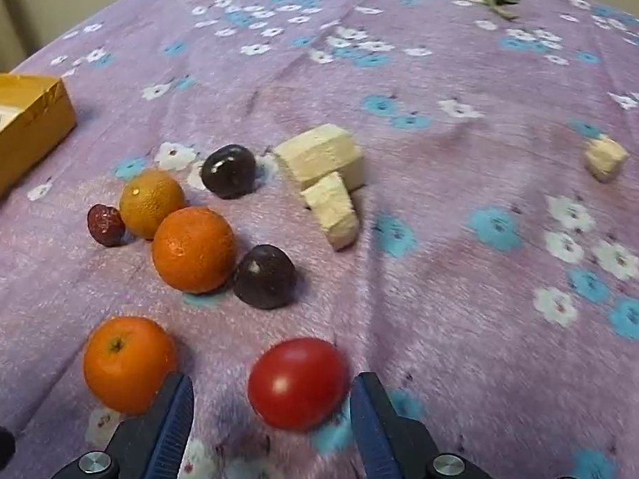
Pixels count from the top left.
A grasp on the red tomato at (x=299, y=380) requires a jaw opening of about 3 centimeters.
Measured point to point, the red fruit at (x=105, y=226) and the orange at (x=129, y=358) are 9 centimeters apart.
Of the red fruit at (x=105, y=226) and the orange at (x=129, y=358), the one in front from the camera's view is the orange.
Relative to the camera, the red tomato at (x=299, y=380) sits at a depth of 12 centimeters.
